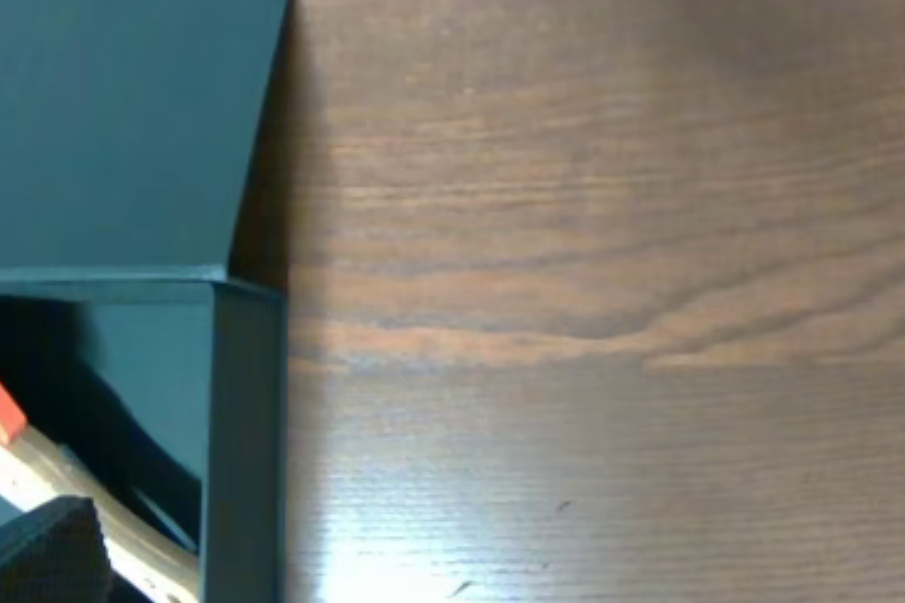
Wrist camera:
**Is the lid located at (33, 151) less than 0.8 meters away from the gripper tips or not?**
yes

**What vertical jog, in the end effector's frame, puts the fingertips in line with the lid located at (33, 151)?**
down by 0.027 meters

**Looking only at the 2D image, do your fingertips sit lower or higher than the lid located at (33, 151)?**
lower

